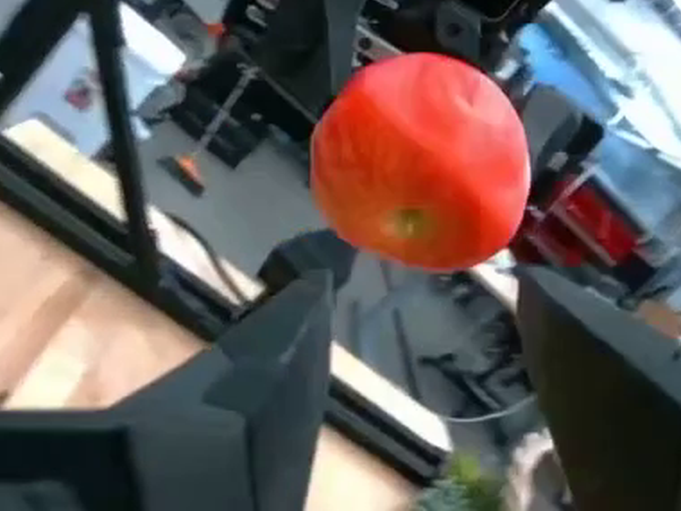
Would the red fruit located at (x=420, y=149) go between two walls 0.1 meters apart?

Yes.

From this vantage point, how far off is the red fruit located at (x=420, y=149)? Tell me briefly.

In this image, the depth of the red fruit located at (x=420, y=149) is roughly 0.17 meters.

